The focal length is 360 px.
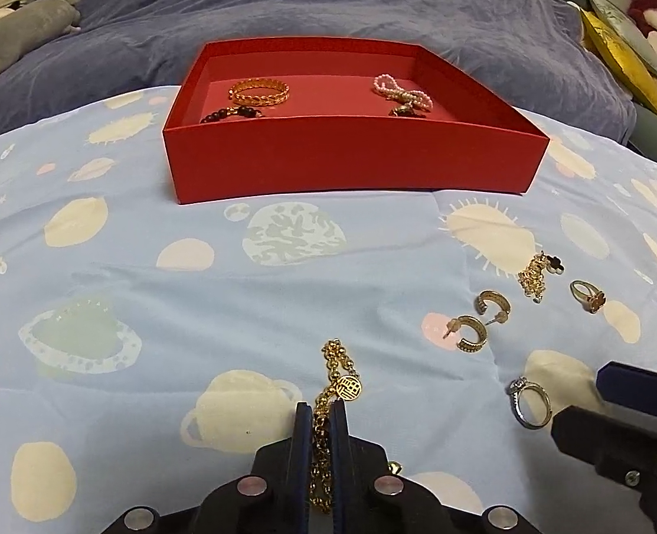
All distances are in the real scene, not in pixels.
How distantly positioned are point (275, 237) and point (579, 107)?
42.83 inches

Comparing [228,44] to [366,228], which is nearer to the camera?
[366,228]

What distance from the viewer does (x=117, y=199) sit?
20.2cm

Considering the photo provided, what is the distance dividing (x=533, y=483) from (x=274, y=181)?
196 millimetres

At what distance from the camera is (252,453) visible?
11.1 cm

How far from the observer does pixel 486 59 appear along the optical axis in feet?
2.456

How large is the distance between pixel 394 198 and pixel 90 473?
21.0 cm

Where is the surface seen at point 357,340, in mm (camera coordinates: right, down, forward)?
(12, 30, 147)

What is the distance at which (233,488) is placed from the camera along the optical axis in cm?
6.9

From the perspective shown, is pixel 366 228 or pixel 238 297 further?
pixel 366 228

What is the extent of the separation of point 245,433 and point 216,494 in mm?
50

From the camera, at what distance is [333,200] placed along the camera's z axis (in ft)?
0.690

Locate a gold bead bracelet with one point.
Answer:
[339, 368]

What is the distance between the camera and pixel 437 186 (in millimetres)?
228

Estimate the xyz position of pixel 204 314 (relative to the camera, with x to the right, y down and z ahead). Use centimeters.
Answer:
(-5.3, 1.9, 14.9)

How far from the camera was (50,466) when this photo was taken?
9.3 cm

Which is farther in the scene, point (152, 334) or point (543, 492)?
point (152, 334)

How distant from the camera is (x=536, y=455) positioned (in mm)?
116
